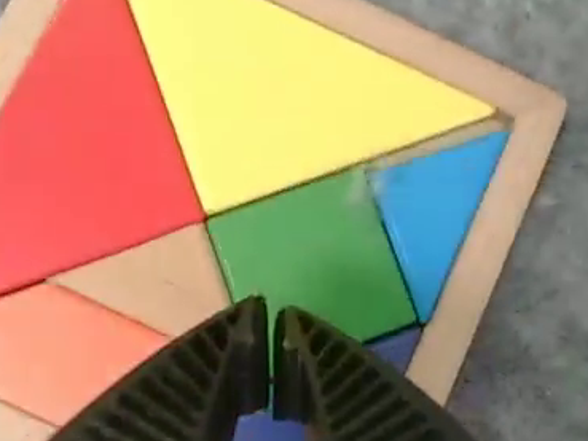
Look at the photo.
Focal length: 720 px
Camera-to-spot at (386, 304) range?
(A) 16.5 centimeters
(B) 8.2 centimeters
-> A
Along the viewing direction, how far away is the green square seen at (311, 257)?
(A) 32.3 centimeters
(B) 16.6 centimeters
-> B
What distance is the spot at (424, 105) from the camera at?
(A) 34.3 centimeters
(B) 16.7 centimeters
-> B
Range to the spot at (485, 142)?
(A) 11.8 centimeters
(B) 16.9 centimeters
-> B
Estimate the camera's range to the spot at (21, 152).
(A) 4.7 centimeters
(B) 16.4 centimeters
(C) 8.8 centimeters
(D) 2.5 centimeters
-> B
